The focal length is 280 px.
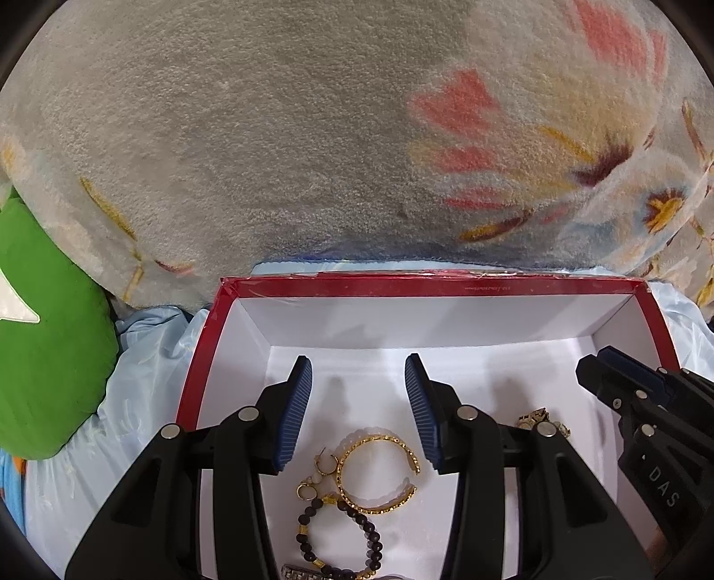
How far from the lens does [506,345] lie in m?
0.21

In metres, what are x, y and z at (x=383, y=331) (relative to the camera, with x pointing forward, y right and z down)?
(0.194, 0.019, 0.030)

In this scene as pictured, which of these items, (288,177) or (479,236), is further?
(479,236)

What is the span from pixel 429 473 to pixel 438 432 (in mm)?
124

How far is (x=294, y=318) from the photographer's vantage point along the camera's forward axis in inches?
7.30

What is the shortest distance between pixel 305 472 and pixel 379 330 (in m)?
0.12

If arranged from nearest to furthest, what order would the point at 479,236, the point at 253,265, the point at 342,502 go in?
the point at 342,502, the point at 479,236, the point at 253,265

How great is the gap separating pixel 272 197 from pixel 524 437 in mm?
178

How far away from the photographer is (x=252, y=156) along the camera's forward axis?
135 millimetres

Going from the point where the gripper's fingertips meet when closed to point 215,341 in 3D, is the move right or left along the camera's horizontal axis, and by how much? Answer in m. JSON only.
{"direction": "left", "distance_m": 0.083}

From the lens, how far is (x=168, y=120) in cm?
10.2

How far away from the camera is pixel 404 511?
140mm

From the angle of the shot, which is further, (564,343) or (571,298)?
(564,343)

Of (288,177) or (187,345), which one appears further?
(187,345)

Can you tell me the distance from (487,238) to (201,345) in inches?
8.10

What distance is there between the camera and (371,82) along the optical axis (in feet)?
0.33

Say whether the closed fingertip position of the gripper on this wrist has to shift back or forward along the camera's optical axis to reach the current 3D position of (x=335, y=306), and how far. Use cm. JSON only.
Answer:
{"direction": "forward", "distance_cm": 4.1}

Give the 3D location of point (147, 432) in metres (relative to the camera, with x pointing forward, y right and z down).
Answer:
(0.165, -0.185, 0.126)

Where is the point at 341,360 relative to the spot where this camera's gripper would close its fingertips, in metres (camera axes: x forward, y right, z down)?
(0.086, -0.012, 0.022)

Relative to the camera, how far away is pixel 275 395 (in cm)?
8.7

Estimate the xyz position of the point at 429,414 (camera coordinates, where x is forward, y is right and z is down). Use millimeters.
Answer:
(78, 23, 39)

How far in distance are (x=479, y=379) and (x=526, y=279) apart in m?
0.09

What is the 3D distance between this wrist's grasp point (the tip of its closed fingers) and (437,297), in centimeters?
6.4

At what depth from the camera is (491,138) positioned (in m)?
0.12

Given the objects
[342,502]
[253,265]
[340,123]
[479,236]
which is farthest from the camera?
[253,265]

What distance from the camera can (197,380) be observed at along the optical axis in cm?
12.5

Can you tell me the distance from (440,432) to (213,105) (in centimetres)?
17.0
